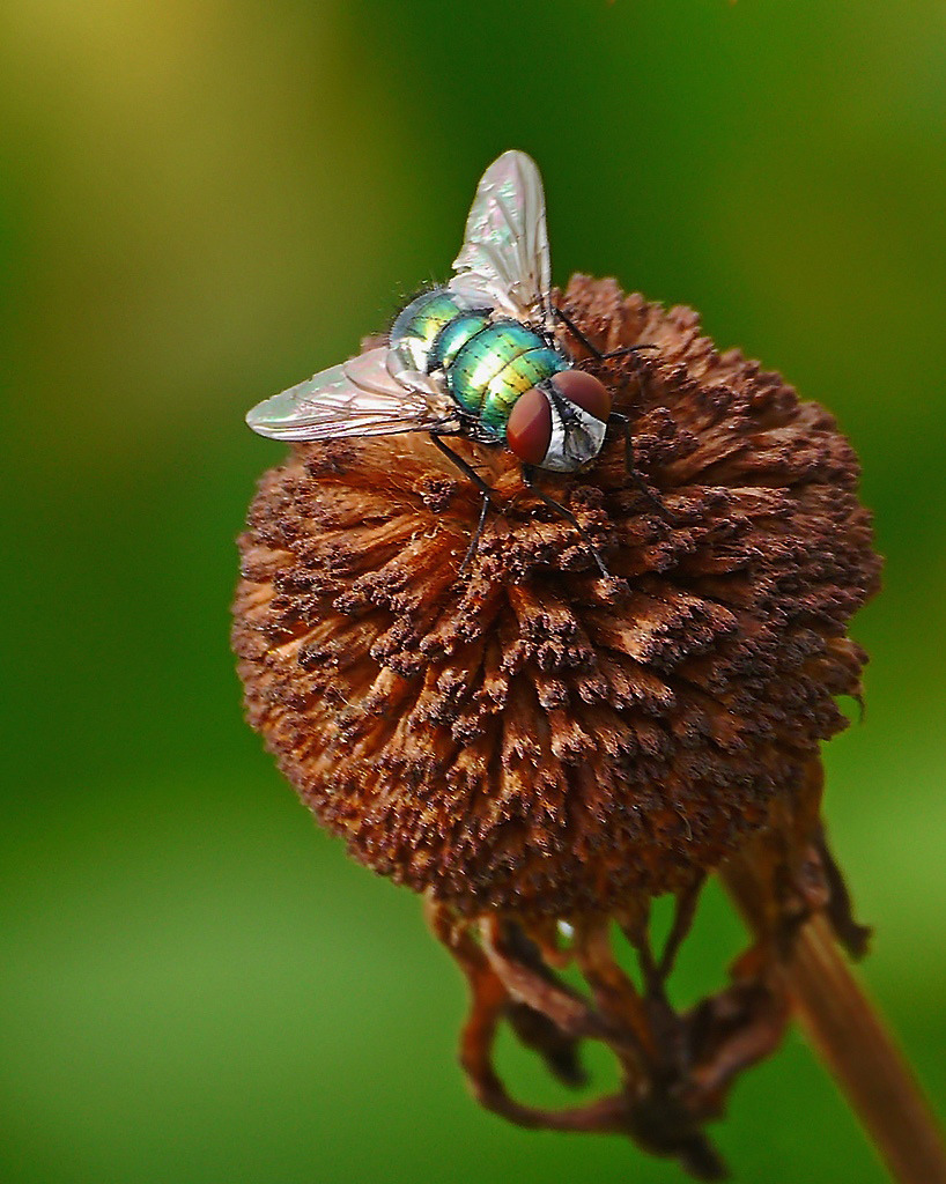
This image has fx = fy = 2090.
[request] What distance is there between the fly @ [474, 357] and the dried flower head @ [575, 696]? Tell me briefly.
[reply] About 1.1 cm apart.
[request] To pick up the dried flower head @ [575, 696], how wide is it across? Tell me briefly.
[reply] Probably around 1.5 cm.
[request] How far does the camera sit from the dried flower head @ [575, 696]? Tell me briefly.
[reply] 5.1 cm, roughly.
